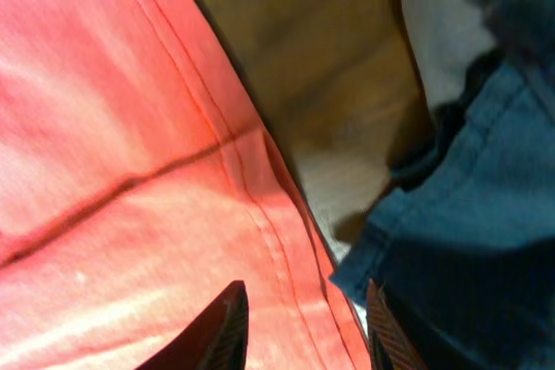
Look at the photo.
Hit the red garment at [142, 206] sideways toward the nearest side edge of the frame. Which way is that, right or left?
Left.
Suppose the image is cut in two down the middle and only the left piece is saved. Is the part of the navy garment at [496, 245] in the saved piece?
No.
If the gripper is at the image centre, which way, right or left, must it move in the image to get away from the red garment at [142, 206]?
Right.
